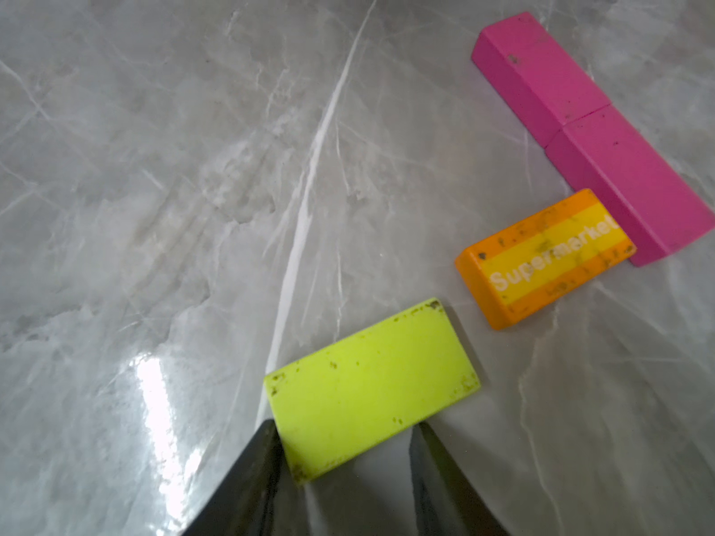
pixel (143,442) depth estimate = 9 cm.
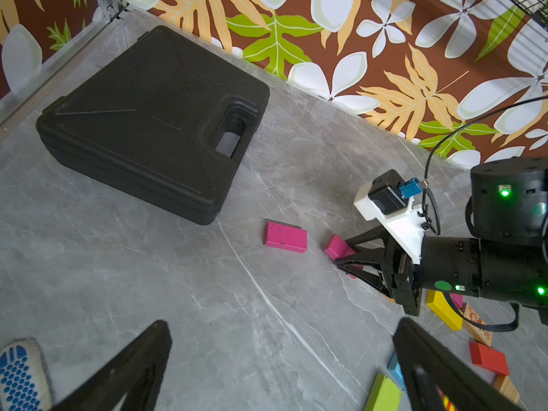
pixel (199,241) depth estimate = 29 cm.
